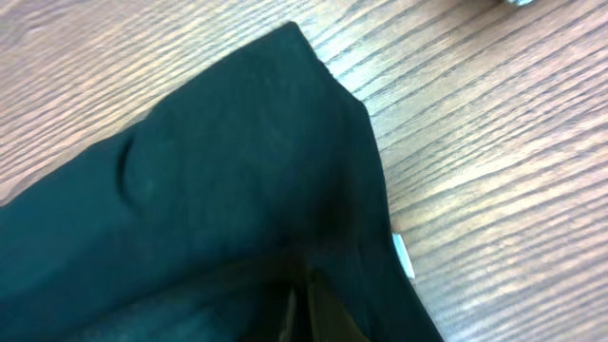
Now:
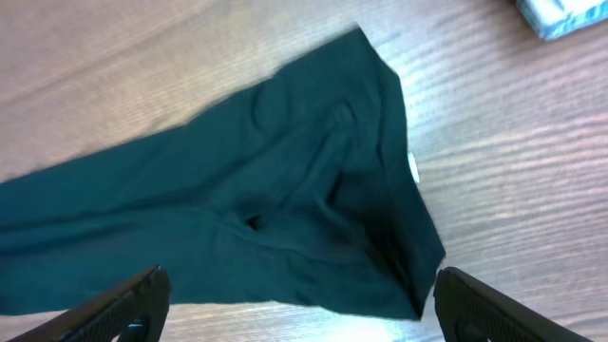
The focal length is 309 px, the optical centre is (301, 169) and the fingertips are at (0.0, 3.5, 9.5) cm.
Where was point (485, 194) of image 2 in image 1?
[477, 259]
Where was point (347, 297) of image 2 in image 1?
out of view
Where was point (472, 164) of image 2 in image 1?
[447, 216]
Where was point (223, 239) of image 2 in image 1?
out of view
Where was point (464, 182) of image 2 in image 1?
[440, 248]
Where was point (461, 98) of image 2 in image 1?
[408, 114]
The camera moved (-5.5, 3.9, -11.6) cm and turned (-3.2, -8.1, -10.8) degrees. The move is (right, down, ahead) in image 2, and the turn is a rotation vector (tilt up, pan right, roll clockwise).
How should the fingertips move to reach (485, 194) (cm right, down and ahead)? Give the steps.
In image 1: (477, 259)
Lens distortion: small
With the camera's turn undone = (477, 259) rotated by (3.2, 8.1, 10.8) degrees = (515, 286)
Parallax in y = 286 - 194 = 92 px
Pixels from centre = 286 - 169 = 117 px
Depth = (focal length * move down - pixels from centre * move ahead) / parallax = (309 * 3.9 - 117 * (-11.6)) / 92 = (1205.1 - (-1357.2)) / 92 = 2562.3 / 92 = 27.9 cm
Right of the camera: about 16.8 cm
Down from the camera: about 2.2 cm
From the fingertips = (right, down, depth) - fingertips = (16.8, 2.2, 27.9) - (0.0, 3.5, 9.5) = (16.8, -1.3, 18.4) cm
Would closing now pinch that exact spot? no
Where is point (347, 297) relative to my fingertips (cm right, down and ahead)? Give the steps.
In image 1: out of view, so can't triangulate
Estimated depth: about 30.2 cm
Right of the camera = (x - centre x) * depth / focal length = (347 - 301) * 30.2 / 309 = 4.5 cm
Down from the camera = (y - centre y) * depth / focal length = (297 - 169) * 30.2 / 309 = 12.5 cm
From the fingertips = (right, down, depth) - fingertips = (4.5, 12.5, 30.2) - (0.0, 3.5, 9.5) = (4.5, 9.0, 20.7) cm
Would closing now pinch that exact spot? no
